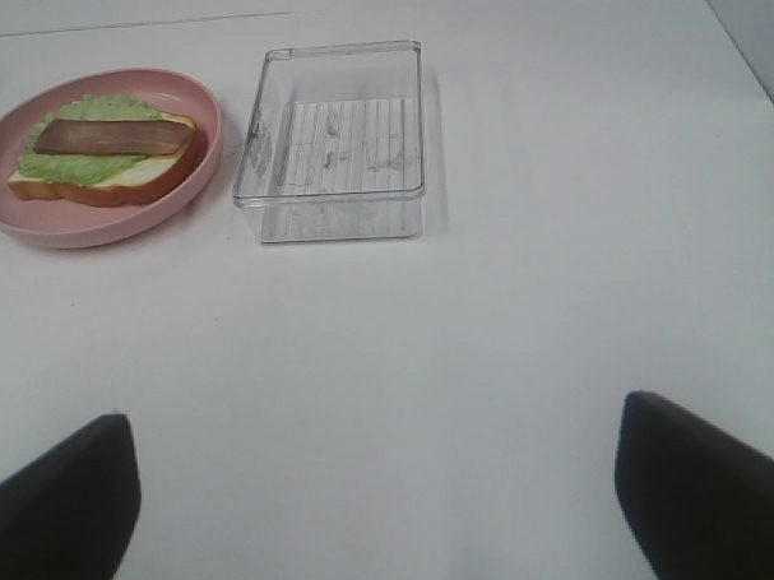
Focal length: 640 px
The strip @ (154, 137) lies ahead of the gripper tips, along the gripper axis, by 42.0cm.
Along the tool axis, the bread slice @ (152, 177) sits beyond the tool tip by 38.6cm.
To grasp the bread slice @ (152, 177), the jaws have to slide left.
